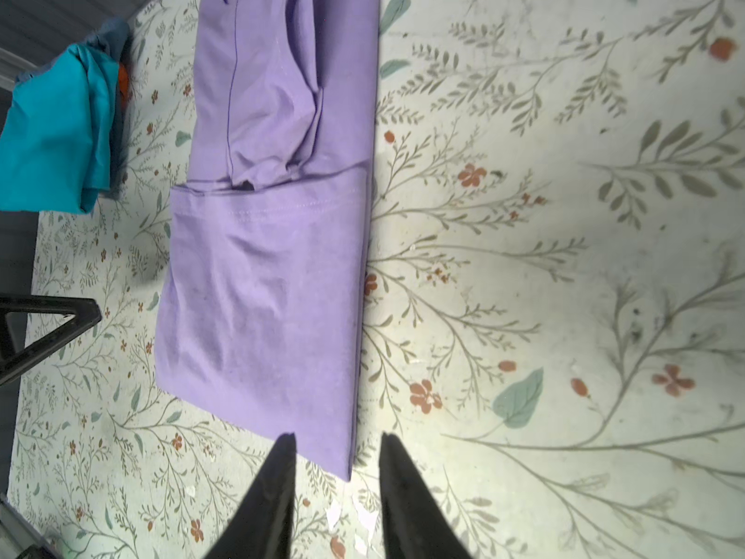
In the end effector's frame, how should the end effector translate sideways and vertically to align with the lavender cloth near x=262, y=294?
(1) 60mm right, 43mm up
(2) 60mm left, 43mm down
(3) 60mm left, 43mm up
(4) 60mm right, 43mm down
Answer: 2
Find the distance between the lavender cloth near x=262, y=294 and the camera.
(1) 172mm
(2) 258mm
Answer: 2
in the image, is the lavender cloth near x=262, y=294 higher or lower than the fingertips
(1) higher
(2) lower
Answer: 1
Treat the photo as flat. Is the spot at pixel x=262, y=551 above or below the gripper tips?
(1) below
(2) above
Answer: 1
